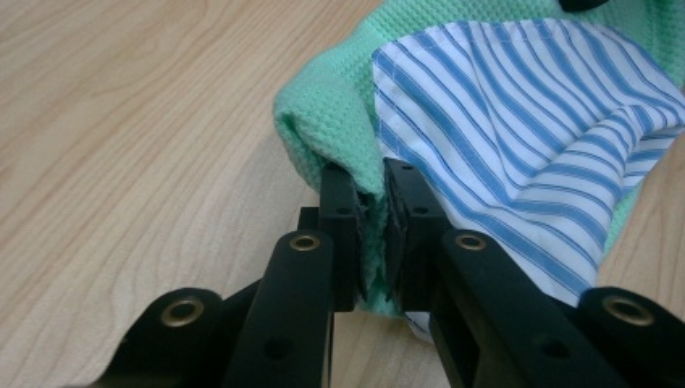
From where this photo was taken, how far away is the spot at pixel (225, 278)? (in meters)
0.126
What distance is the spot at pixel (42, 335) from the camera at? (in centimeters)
11.6
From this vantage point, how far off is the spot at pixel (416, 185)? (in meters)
0.089
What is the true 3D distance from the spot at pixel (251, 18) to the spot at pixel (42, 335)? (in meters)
0.161
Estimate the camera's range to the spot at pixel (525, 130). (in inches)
4.6
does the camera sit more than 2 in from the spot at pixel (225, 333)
yes
